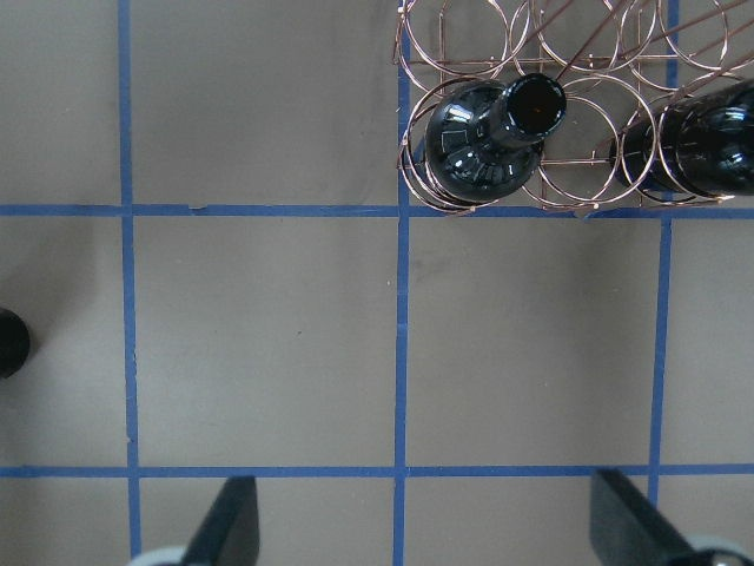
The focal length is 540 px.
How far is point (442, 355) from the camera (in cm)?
49.6
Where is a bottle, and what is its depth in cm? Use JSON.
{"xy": [467, 118], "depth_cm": 30.6}
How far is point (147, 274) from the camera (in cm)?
48.5
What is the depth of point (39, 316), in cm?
48.6
